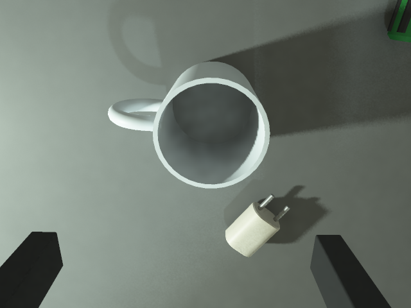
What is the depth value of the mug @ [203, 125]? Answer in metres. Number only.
0.272

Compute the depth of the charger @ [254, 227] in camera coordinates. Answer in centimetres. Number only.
28.4

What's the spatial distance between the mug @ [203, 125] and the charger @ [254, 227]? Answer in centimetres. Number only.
10.0

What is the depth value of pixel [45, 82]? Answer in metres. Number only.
0.265

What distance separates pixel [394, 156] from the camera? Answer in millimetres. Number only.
283

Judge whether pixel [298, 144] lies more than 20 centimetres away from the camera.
Yes

